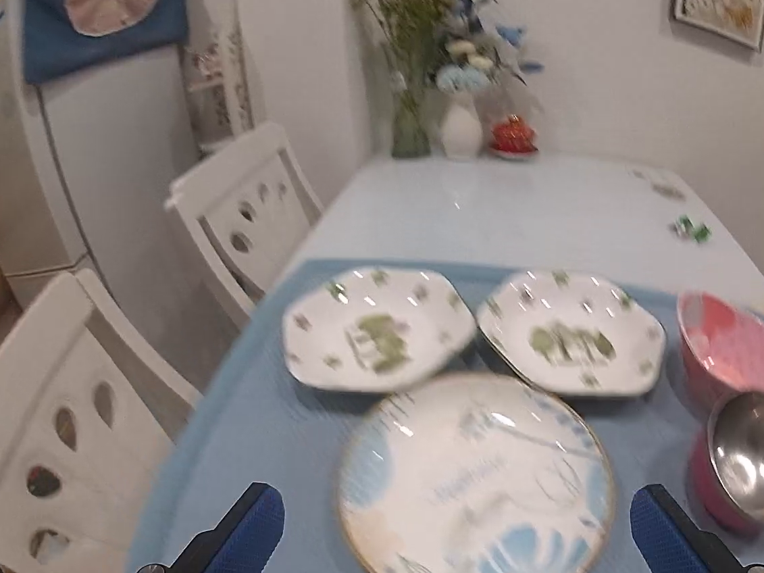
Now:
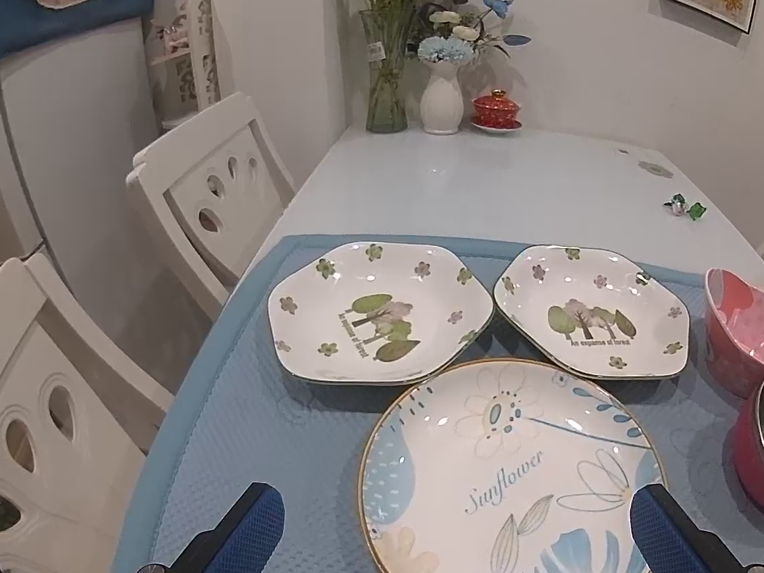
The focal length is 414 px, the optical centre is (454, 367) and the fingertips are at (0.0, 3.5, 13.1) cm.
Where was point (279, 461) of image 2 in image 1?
[284, 453]
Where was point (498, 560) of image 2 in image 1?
[453, 546]
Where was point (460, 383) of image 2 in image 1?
[437, 394]
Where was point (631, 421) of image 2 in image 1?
[587, 433]
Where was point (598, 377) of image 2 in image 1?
[567, 392]
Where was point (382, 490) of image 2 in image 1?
[361, 479]
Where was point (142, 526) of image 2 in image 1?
[160, 514]
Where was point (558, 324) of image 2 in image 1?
[538, 344]
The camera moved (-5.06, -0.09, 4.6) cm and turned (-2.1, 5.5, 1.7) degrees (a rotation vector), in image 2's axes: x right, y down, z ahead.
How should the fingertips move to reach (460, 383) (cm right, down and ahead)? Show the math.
Match in image 1: (437, 394)
Lens distortion: small
Without the rotation = (437, 394) rotated by (2.1, -5.5, -1.7) degrees = (398, 380)
Disparity in x = 398 - 460 = -62 px
Pixels from centre = 398 - 454 = -56 px
Depth = (focal length · move right - pixels from centre · move ahead) / disparity = (414 · (-5.06) - (-56) · 4.6) / (-62) = (-2094.84 - (-257.6)) / (-62) = -1837.24 / (-62) = 29.6 cm
Right of the camera = (x - centre x) · depth / focal length = (460 - 454) · 29.6 / 414 = 0.4 cm
Down from the camera = (y - centre y) · depth / focal length = (383 - 367) · 29.6 / 414 = 1.1 cm
From the fingertips = (right, down, depth) - fingertips = (0.4, 1.1, 29.6) - (0.0, 3.5, 13.1) = (0.4, -2.4, 16.5) cm
Between the fingers? no
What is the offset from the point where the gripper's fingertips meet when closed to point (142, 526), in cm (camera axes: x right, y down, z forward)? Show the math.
Match in image 1: (160, 514)
Lens distortion: too large to triangulate
Estimated depth ≈ 21.4 cm
Right of the camera ≈ -21.9 cm
Down from the camera ≈ 11.2 cm
From the fingertips = (right, down, depth) - fingertips = (-21.9, 11.2, 21.4) - (0.0, 3.5, 13.1) = (-21.9, 7.7, 8.3) cm
Between the fingers? no
